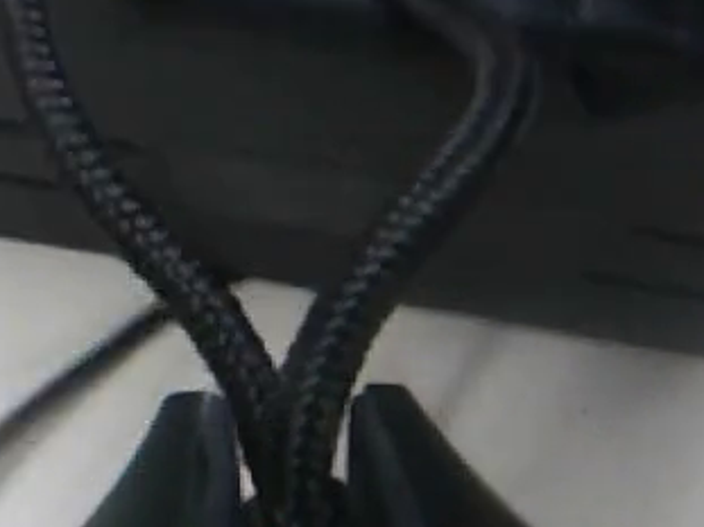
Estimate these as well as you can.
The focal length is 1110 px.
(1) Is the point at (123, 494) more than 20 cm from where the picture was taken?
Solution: Nope
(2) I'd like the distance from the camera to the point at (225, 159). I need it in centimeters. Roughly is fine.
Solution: 24
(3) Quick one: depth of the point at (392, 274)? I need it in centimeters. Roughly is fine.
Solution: 11
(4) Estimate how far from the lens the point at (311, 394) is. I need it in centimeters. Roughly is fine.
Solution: 11
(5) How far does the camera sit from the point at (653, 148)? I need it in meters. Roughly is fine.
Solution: 0.20
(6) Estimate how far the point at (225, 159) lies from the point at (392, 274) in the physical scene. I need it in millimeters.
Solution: 132
